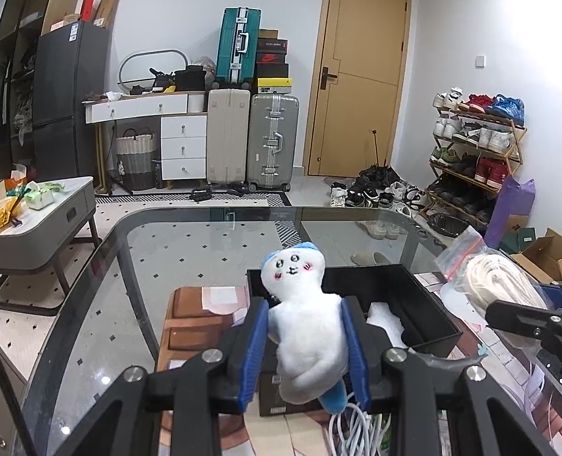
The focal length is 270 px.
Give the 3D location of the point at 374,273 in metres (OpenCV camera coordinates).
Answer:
(0.102, 0.050, 0.282)

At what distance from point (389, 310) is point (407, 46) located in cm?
286.9

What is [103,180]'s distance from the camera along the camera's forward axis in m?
1.870

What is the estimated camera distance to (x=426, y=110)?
6.748ft

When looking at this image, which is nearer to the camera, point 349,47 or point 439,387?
point 439,387

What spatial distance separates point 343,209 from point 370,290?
39.2cm

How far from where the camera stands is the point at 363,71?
217.6 centimetres

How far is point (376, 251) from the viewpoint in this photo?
528mm

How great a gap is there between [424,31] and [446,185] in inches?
65.10

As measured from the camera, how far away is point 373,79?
2223 mm

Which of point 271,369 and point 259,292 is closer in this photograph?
point 271,369

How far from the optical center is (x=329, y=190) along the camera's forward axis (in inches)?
88.43

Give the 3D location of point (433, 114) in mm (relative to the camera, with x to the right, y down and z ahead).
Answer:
(1334, -1028, 1965)

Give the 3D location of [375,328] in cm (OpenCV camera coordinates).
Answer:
(3.5, 3.8, 9.3)

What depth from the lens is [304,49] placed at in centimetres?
201.3

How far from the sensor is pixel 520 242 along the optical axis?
98.7 centimetres

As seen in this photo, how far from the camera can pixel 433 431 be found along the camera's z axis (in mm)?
41

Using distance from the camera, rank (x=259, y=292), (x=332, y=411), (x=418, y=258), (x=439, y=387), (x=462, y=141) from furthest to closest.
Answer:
1. (x=462, y=141)
2. (x=418, y=258)
3. (x=259, y=292)
4. (x=332, y=411)
5. (x=439, y=387)

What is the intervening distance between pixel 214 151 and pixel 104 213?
0.901m

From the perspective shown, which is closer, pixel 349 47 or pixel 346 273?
pixel 346 273

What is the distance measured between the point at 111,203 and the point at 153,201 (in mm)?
342

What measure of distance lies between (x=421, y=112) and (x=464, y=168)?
0.987m

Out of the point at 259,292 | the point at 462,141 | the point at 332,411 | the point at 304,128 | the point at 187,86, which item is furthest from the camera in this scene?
the point at 304,128
